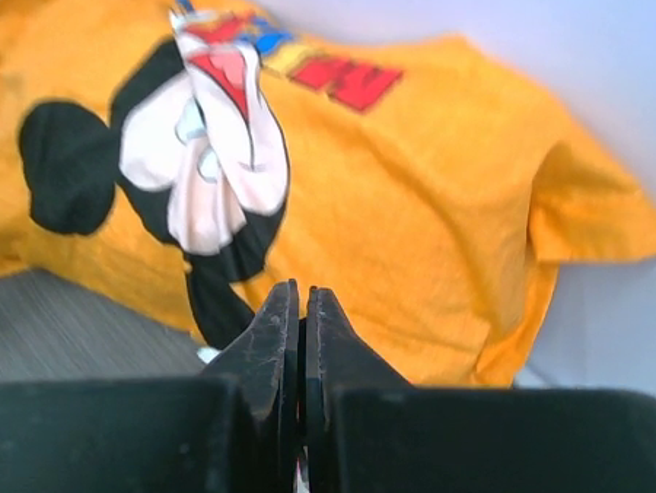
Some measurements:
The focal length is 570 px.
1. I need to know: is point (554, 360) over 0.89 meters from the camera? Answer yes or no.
No.
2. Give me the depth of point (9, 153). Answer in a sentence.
From the look of it, point (9, 153) is 0.589 meters from the camera.
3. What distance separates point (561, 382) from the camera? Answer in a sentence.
From the look of it, point (561, 382) is 0.621 meters from the camera.
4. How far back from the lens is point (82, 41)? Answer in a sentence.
Measured from the camera, point (82, 41) is 0.574 meters away.
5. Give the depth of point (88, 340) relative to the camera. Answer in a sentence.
The distance from the camera to point (88, 340) is 0.621 meters.
